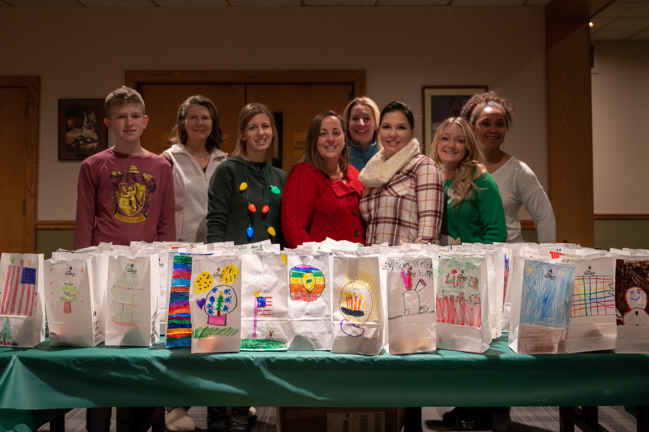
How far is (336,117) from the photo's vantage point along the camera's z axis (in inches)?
80.4

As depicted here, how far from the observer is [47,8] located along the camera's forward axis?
13.1 ft

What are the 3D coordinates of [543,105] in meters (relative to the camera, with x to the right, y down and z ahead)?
(1.97, -0.99, 4.01)

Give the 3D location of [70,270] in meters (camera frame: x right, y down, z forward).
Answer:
(-0.62, 0.13, 1.08)

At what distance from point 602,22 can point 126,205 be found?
4.82 m

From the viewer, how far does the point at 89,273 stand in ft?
3.53

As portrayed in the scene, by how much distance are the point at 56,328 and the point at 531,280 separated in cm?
116

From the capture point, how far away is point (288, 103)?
4.04 meters

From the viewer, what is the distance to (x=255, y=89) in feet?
13.2

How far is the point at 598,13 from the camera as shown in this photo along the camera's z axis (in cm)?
388

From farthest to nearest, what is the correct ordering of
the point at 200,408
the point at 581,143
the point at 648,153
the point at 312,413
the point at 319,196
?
the point at 648,153, the point at 581,143, the point at 200,408, the point at 319,196, the point at 312,413

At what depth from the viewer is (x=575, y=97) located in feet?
12.8

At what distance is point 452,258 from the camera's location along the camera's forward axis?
3.59 ft

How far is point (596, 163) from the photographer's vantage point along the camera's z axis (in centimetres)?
491

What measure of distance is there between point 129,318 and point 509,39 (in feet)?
13.2

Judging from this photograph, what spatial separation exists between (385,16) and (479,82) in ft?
3.39

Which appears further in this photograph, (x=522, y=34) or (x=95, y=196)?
(x=522, y=34)

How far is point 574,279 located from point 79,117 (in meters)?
4.17

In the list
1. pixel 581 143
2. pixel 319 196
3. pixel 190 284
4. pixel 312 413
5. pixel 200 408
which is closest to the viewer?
pixel 190 284

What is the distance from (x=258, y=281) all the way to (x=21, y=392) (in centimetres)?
60

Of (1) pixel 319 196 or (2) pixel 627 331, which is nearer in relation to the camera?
(2) pixel 627 331

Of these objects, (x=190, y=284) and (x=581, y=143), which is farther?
(x=581, y=143)

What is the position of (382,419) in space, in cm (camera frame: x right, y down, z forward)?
(17, 61, 133)
